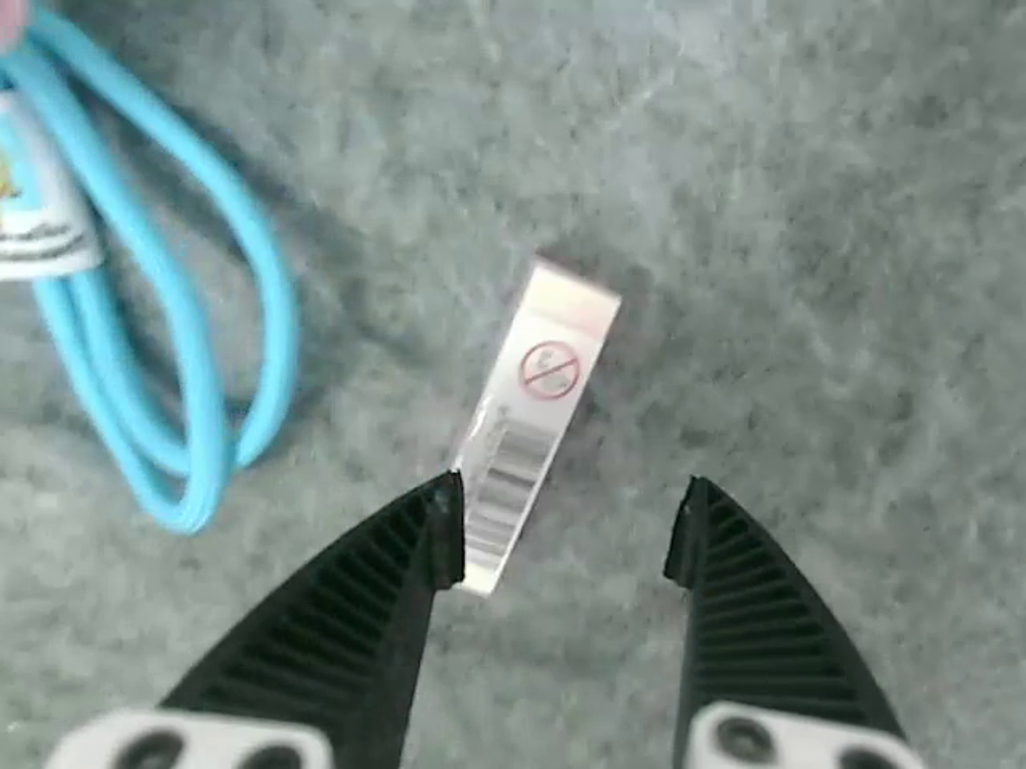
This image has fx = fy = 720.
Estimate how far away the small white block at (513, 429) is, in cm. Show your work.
Physical span ≈ 1.9 cm
Edges: (474, 413), (557, 448)
Span in pixels = √((557 − 474)² + (448 − 413)²) = 90 px
Distance from the camera = focal length × physical span ÷ span in pixels = 720 × 1.9 ÷ 90 = 15.2 cm
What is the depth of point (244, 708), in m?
0.079
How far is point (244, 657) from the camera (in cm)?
8.5
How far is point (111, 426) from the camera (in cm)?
14.4
